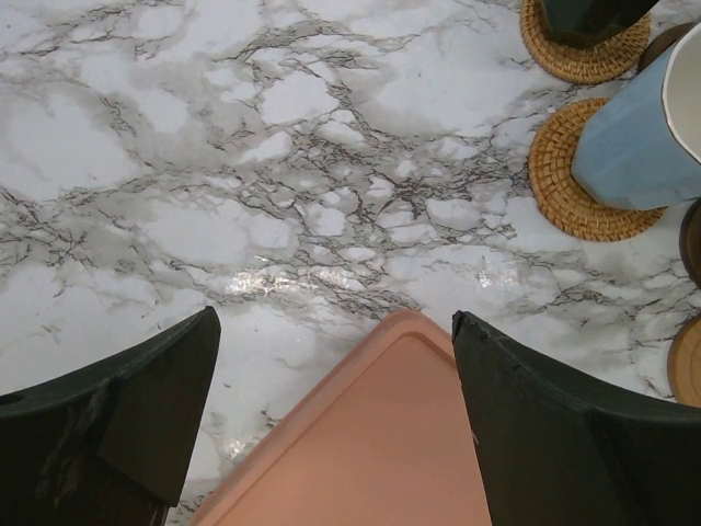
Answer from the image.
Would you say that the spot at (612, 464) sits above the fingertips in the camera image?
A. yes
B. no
B
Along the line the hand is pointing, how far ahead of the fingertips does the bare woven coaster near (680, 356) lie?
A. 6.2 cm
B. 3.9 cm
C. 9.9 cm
A
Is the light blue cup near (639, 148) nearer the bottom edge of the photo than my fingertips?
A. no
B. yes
A
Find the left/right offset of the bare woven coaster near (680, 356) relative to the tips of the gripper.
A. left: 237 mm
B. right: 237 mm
B
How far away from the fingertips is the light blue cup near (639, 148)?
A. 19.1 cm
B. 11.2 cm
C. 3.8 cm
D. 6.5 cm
A
